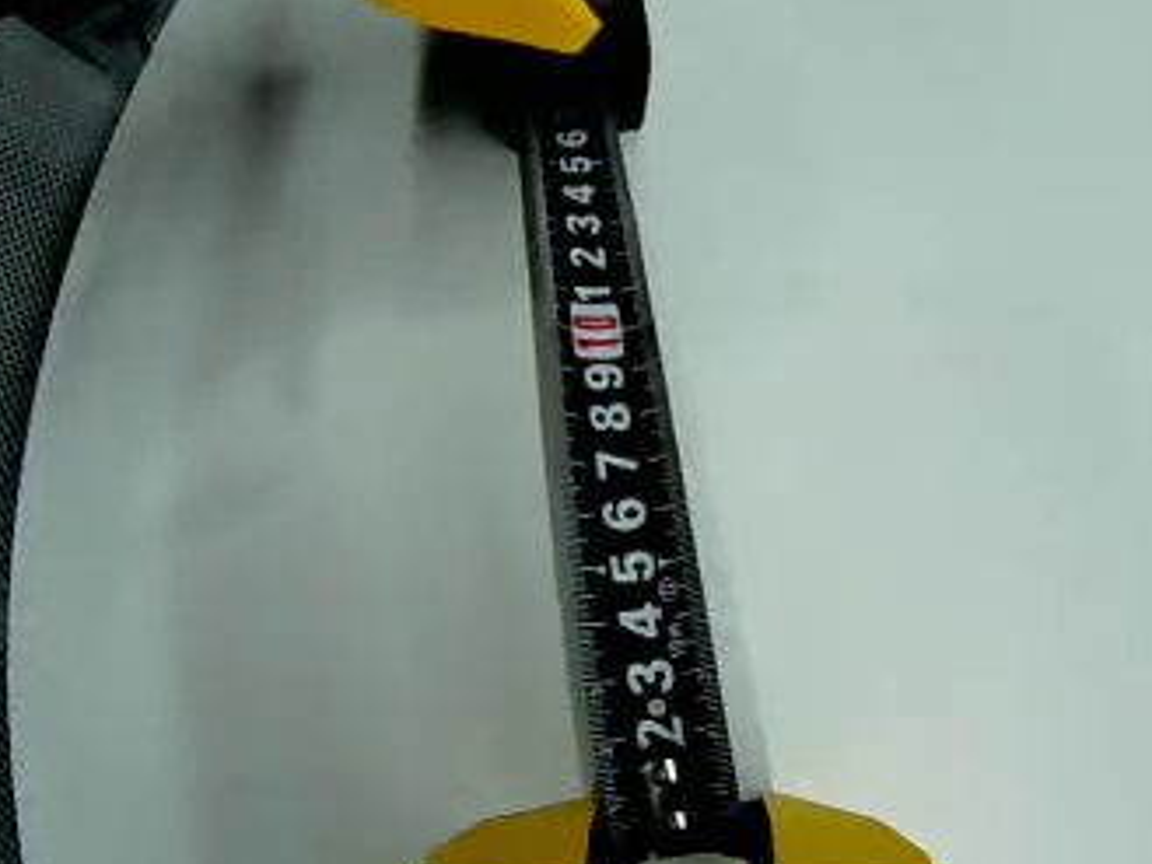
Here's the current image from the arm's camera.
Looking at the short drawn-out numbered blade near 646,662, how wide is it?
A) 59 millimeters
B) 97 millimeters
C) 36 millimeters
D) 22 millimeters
D)
